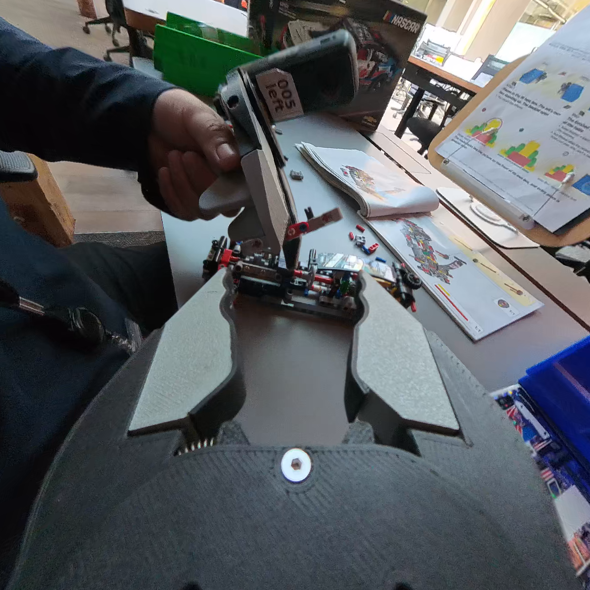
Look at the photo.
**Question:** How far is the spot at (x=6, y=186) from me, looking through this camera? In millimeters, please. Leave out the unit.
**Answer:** 813

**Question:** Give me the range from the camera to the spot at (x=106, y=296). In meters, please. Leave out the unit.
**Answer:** 0.26

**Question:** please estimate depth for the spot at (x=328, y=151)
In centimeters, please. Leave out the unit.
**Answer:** 58

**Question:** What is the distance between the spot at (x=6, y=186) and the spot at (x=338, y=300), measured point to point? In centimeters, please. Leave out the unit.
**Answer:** 119

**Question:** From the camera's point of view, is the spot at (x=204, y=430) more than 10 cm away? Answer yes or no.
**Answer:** No.

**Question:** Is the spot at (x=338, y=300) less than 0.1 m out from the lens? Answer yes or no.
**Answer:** No.

